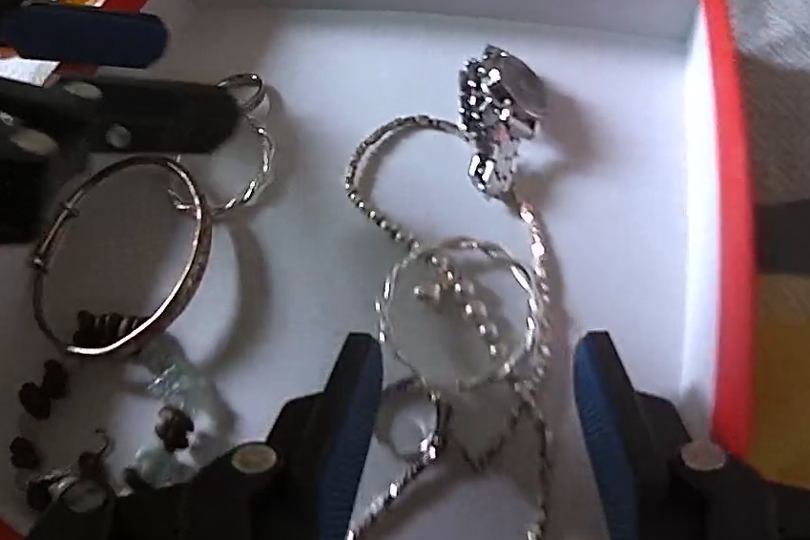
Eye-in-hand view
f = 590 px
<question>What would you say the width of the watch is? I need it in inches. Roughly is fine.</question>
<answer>1 inch</answer>
